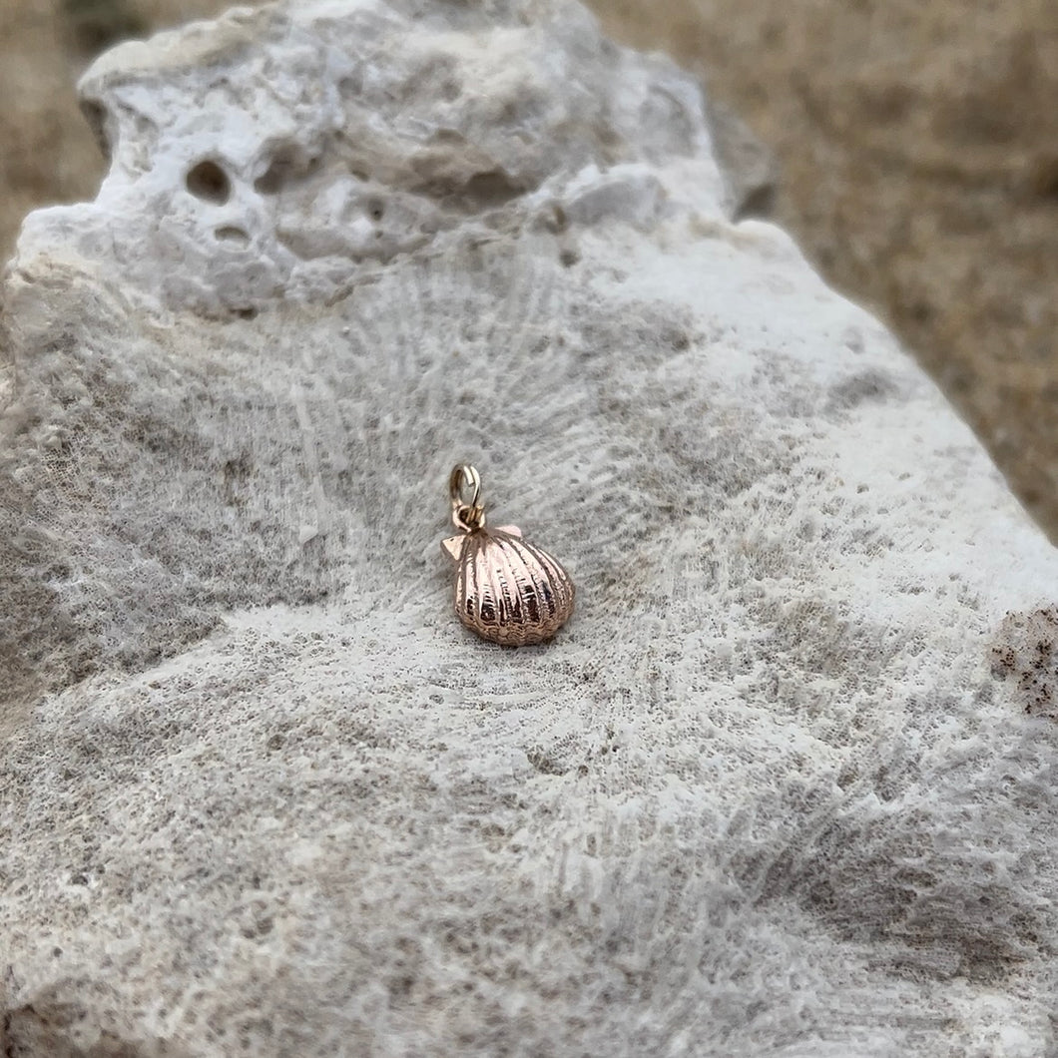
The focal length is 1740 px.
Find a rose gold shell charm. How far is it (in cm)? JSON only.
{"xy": [503, 575], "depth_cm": 13.7}
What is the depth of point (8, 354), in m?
0.141
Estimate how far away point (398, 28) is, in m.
0.159
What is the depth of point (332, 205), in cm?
15.4
